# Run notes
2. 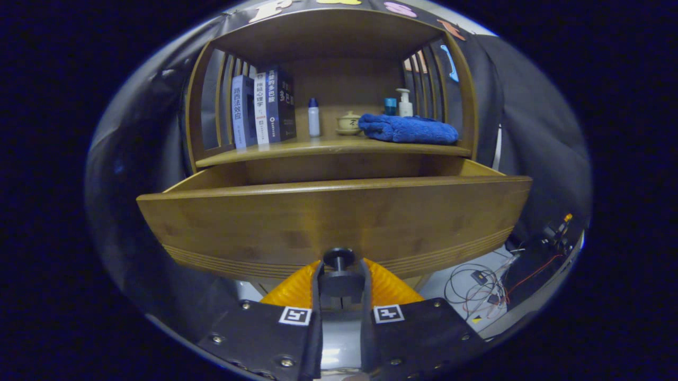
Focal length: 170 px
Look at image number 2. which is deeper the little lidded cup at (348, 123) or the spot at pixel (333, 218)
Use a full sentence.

Between the little lidded cup at (348, 123) and the spot at pixel (333, 218), the greater distance from the camera belongs to the little lidded cup at (348, 123).

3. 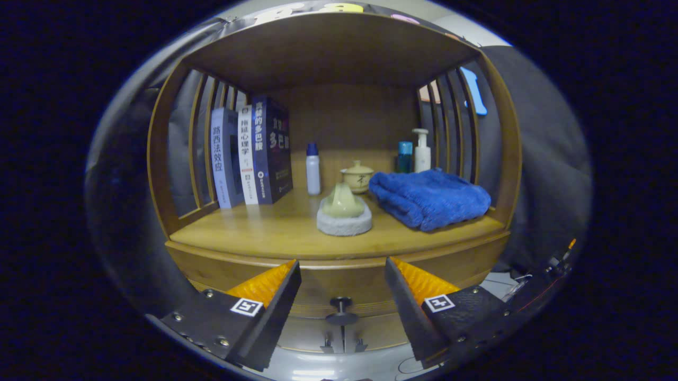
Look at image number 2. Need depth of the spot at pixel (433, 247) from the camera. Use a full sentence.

The spot at pixel (433, 247) sits 153 millimeters from the camera.

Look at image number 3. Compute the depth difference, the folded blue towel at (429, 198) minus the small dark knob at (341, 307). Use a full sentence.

From the viewpoint, the folded blue towel at (429, 198) is farther than the small dark knob at (341, 307) by approximately 38 millimeters.

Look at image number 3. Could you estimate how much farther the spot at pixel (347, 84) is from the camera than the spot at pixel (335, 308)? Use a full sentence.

The depth of the spot at pixel (347, 84) exceeds that of the spot at pixel (335, 308) by 251 millimeters.

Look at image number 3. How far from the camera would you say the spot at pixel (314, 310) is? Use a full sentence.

In camera coordinates, the spot at pixel (314, 310) has a depth of 172 millimeters.

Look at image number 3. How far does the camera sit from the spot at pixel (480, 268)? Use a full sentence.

The camera sees the spot at pixel (480, 268) at a depth of 182 millimeters.

